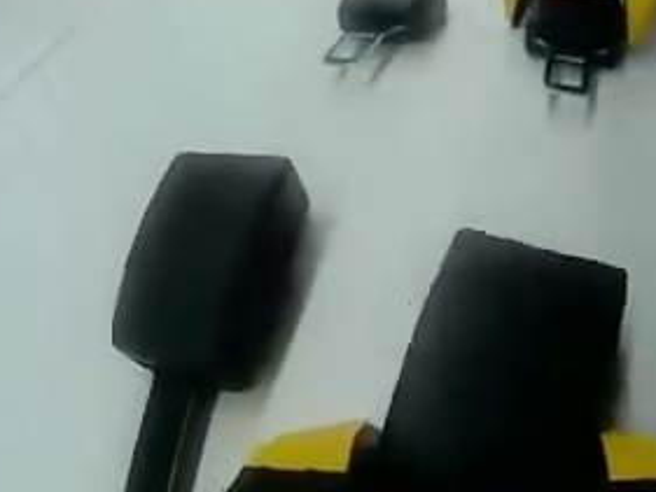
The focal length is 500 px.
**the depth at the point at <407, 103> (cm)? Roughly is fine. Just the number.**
21

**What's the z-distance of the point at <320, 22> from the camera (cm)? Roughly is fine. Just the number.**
28

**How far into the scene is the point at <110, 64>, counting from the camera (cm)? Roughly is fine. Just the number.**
31

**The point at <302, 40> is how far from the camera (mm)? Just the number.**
269

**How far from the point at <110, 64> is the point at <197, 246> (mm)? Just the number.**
233

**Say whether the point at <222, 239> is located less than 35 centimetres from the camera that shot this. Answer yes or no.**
yes

